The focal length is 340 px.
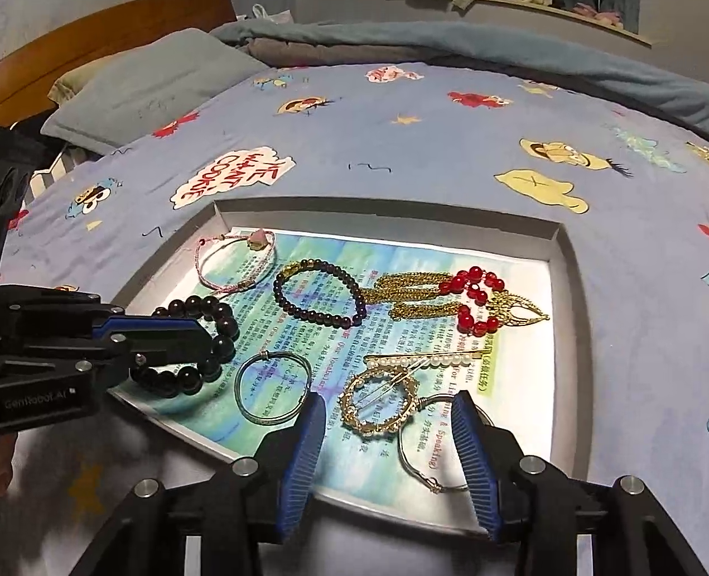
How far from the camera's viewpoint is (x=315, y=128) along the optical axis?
0.493 m

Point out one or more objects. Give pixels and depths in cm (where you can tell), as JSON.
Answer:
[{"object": "pink cord bracelet", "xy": [234, 264]}, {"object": "large dark bead bracelet", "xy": [223, 349]}, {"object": "pillow", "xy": [154, 80], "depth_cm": 73.4}, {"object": "blue cartoon-print bedsheet", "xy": [444, 147], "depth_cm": 38.8}, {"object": "pearl pin", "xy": [381, 398], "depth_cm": 16.6}, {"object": "small dark bead bracelet", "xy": [317, 292]}]

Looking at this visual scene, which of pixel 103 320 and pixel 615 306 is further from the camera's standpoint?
pixel 615 306

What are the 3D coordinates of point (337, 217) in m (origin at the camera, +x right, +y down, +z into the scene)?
(-0.014, -0.054, 0.262)

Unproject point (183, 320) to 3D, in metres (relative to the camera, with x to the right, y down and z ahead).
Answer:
(-0.089, 0.015, 0.162)

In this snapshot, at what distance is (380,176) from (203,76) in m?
0.890

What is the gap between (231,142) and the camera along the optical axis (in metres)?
0.502

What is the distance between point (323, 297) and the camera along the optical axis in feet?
0.738

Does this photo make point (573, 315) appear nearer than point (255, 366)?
Yes

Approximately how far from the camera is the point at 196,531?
6.1 centimetres

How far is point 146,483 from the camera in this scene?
6.5 cm

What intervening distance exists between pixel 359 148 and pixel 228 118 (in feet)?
1.249

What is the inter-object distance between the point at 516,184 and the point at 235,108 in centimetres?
64.1

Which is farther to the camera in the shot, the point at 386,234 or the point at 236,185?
the point at 236,185

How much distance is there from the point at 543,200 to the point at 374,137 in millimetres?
246

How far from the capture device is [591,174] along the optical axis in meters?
0.325

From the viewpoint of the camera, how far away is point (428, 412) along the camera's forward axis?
0.155m

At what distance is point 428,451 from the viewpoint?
14.0cm
